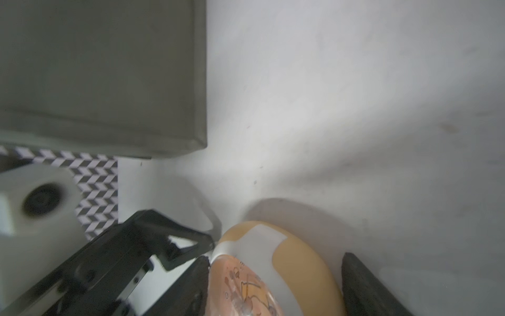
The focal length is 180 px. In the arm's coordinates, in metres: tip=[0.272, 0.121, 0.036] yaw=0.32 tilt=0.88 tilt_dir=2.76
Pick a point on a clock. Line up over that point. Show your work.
Clock: pixel (287, 263)
Spot straight below the gripper: (291, 245)
Offset right in the image ≈ 0.016 m (measured parallel to the ground, though from here the point appears left of the landing spot)
Offset up in the image ≈ 0.005 m (measured parallel to the ground, though from here the point appears below the landing spot)
Image right, in the arm's axes = (cos(yaw), sin(yaw)) = (cos(0.32), sin(0.32)) = (0.949, 0.315)
Image up, in the arm's axes = (-sin(yaw), cos(yaw)) = (-0.315, 0.949)
Move = offset right × image right + offset up × image up = 0.016 × (0.949, 0.315) + 0.005 × (-0.315, 0.949) = (0.014, 0.010) m
Target = tip + move = (0.272, 0.121) + (0.014, 0.010) = (0.286, 0.131) m
Length of the move = √(0.014² + 0.010²) = 0.017 m
Lined up before the move (within 0.02 m)? 0.017 < 0.02, so yes
